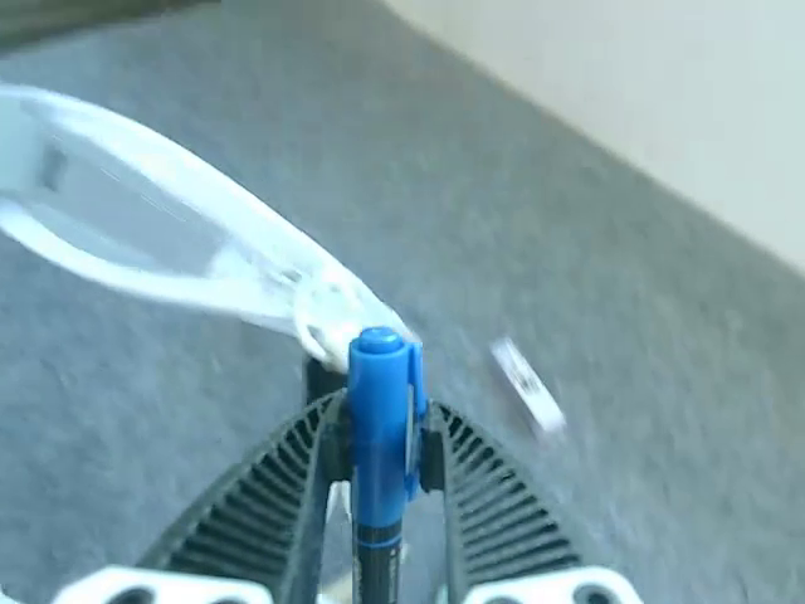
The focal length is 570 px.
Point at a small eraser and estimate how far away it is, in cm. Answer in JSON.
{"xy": [544, 409], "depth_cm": 32.3}
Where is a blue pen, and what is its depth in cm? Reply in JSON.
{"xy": [386, 402], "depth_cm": 11.8}
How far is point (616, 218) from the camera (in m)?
0.46
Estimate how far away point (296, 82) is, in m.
0.53
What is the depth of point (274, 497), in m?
0.09
